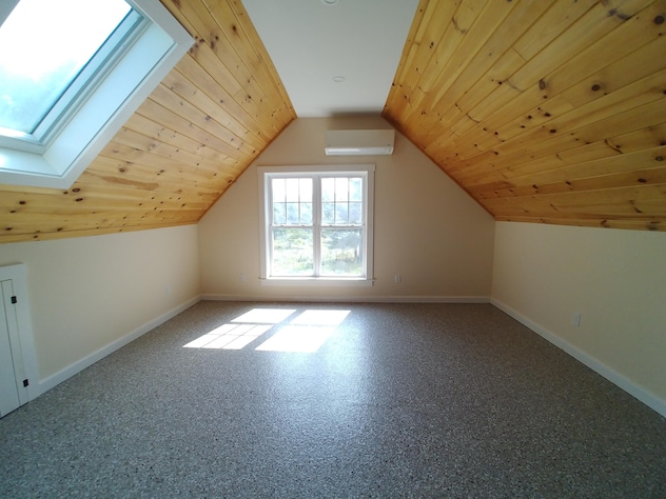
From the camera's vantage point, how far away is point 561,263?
267cm

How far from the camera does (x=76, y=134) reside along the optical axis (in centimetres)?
161

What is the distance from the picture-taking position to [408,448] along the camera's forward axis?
4.97 ft

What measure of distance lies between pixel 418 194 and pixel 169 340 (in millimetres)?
3538

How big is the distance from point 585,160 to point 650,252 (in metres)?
0.83

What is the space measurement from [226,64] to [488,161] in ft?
8.05

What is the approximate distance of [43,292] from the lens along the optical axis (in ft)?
6.62

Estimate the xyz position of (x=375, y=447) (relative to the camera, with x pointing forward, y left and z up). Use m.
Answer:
(1.53, -0.24, -1.12)

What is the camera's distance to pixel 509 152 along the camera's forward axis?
90.4 inches

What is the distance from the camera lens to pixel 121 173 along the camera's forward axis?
2.00 m

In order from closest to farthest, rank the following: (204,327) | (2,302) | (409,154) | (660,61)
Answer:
(660,61), (2,302), (204,327), (409,154)

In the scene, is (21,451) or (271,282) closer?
(21,451)

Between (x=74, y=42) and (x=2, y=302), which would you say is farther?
(x=2, y=302)

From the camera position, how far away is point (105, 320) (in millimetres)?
2535

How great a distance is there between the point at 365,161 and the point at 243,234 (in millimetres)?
2040

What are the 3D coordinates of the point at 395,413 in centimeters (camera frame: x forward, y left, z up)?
(180, -42, -109)

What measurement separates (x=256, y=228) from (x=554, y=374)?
3.66 meters

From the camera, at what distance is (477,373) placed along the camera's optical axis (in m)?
2.23

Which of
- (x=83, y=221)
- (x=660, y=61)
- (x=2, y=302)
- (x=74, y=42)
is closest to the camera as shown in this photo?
(x=660, y=61)

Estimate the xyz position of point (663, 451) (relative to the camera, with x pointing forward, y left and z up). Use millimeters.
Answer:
(1489, -1817, -1108)

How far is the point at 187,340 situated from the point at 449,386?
2544 millimetres

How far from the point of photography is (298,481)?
134 cm

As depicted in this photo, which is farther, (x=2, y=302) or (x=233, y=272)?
(x=233, y=272)
